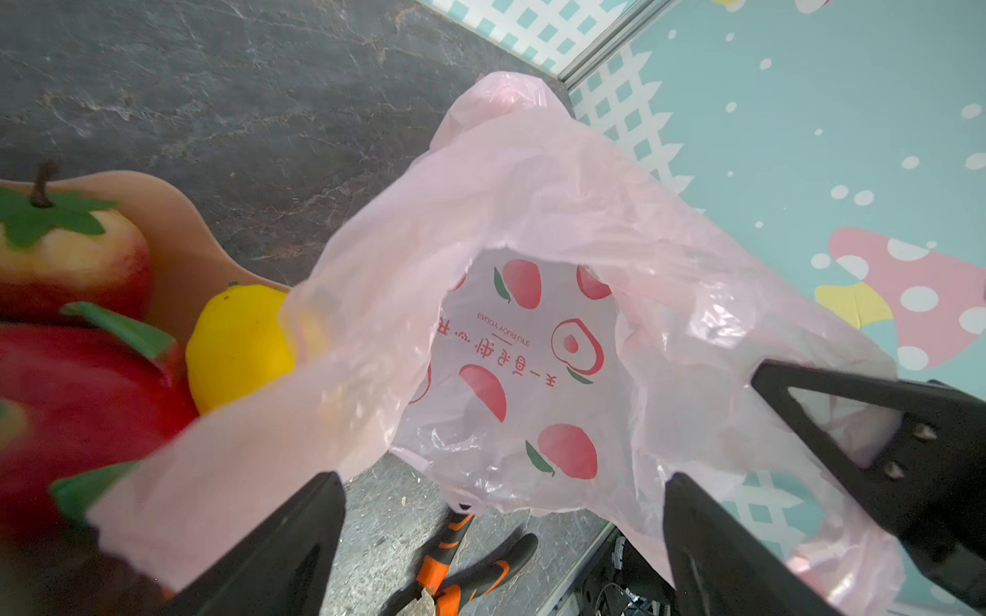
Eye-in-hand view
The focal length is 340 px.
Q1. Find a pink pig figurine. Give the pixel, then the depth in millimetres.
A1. not found

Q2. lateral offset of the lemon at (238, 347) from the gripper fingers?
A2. 118 mm left

